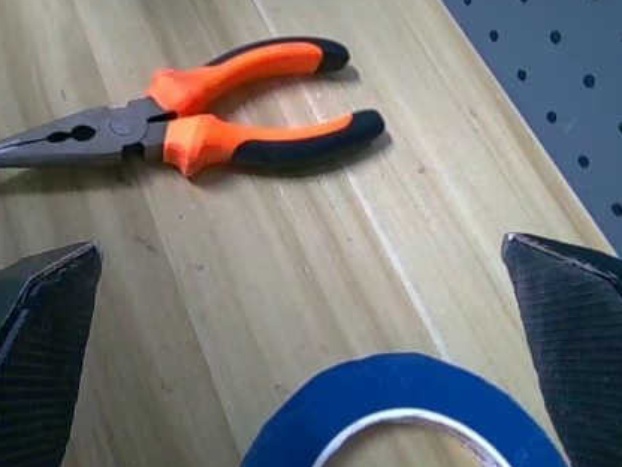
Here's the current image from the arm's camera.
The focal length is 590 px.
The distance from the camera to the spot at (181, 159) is 0.210 m.
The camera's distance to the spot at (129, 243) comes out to 0.205 m.
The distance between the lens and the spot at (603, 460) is 0.081 m.
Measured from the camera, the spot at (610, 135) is 0.251 m away.
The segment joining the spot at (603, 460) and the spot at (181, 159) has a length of 0.164 m.
